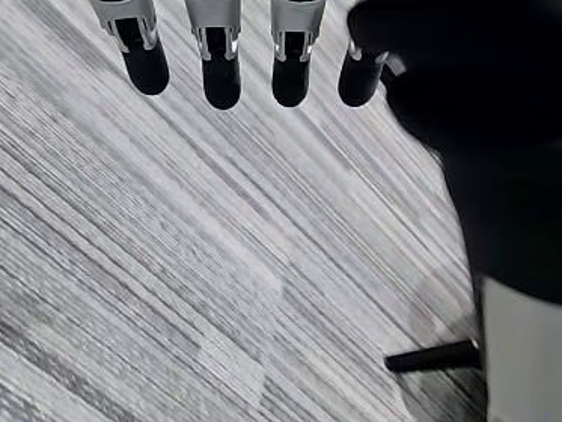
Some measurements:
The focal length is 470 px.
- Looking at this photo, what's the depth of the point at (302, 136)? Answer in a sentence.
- The range from the camera to the point at (302, 136) is 764 millimetres.
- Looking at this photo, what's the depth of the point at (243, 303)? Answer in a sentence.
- The range from the camera to the point at (243, 303) is 484 millimetres.
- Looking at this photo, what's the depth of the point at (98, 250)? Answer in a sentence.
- The range from the camera to the point at (98, 250) is 372 millimetres.
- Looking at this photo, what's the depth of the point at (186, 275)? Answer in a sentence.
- The range from the camera to the point at (186, 275) is 436 millimetres.
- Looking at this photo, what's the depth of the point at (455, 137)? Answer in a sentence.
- The range from the camera to the point at (455, 137) is 65 millimetres.
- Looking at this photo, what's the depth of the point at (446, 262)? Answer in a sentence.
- The range from the camera to the point at (446, 262) is 1012 millimetres.
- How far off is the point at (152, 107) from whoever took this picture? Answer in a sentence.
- The distance between the lens and the point at (152, 107) is 507 millimetres.
